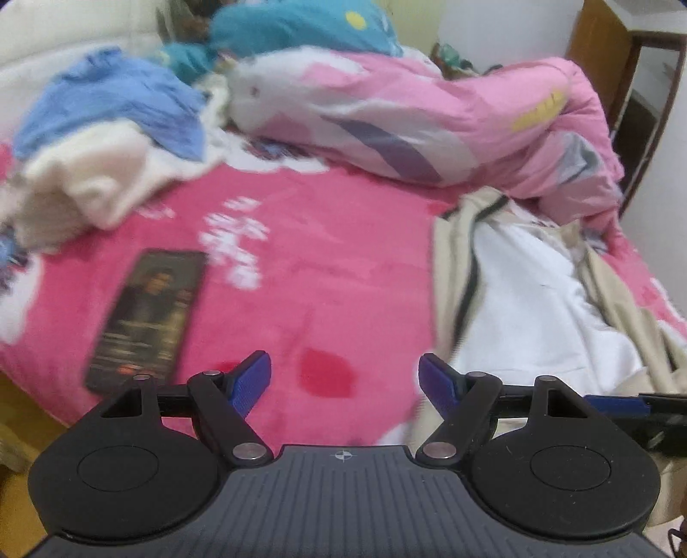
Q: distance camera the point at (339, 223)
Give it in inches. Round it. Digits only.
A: 15
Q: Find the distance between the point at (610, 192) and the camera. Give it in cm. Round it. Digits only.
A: 49
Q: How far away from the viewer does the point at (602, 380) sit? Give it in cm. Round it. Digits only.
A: 20
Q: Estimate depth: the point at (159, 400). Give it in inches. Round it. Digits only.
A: 3
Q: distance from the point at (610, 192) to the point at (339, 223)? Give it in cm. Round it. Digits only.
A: 61
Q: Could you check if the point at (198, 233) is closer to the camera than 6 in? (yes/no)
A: No
